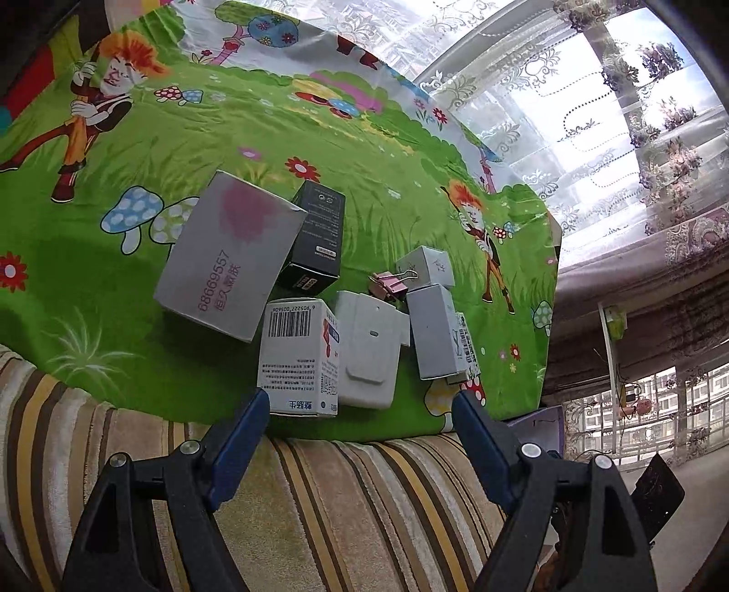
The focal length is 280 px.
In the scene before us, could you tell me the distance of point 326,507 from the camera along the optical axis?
0.13 metres

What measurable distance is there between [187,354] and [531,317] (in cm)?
52.3

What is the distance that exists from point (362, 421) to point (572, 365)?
6.058 feet

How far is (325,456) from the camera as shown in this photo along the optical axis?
0.16m

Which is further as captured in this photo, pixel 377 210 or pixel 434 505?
pixel 377 210

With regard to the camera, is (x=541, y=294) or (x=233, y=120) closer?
(x=233, y=120)

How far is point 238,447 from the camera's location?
0.08m

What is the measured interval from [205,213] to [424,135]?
1.612 feet

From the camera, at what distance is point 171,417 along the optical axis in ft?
0.46

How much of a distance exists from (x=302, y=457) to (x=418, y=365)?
0.454 feet

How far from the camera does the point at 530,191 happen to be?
1.687ft

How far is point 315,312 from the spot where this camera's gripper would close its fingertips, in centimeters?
5.6

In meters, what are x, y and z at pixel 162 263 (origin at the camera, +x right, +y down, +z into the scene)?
(-0.138, -0.036, 0.160)

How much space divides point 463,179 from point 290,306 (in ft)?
1.65

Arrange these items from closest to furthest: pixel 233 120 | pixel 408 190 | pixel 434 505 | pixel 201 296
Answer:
1. pixel 201 296
2. pixel 434 505
3. pixel 233 120
4. pixel 408 190

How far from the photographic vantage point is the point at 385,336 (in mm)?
218

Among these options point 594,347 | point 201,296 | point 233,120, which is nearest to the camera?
point 201,296

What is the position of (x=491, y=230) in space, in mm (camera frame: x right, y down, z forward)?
(267, -172, 506)

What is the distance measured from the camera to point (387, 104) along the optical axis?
1.374 feet

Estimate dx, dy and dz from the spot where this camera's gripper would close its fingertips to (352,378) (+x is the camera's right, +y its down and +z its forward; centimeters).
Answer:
(-0.5, 1.1, 6.8)

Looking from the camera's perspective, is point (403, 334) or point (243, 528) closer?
point (243, 528)

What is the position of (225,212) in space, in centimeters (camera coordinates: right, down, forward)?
(-7.8, -6.0, 14.3)

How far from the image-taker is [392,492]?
15.9 cm

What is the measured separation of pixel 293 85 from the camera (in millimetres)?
309

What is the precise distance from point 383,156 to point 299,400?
0.35m

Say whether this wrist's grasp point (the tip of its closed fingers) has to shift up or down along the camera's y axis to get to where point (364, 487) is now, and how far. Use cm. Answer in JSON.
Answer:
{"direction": "down", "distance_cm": 7.3}

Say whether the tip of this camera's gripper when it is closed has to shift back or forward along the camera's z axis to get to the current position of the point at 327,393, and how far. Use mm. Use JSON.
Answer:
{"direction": "forward", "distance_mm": 29}
